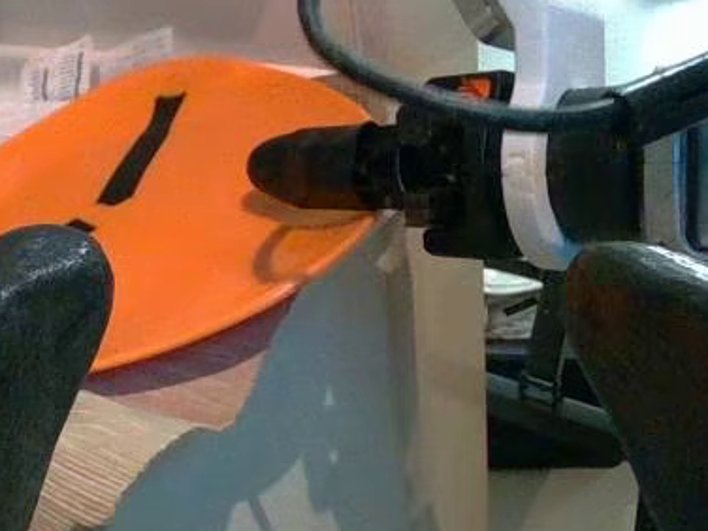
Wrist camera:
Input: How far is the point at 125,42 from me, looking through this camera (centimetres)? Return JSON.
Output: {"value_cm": 46.8}
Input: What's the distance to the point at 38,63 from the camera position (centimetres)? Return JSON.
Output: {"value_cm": 51.4}
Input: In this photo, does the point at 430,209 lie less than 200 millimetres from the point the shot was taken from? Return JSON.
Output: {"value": false}
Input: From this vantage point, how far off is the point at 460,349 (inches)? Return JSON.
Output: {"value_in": 21.7}
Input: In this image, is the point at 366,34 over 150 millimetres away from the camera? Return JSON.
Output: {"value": true}
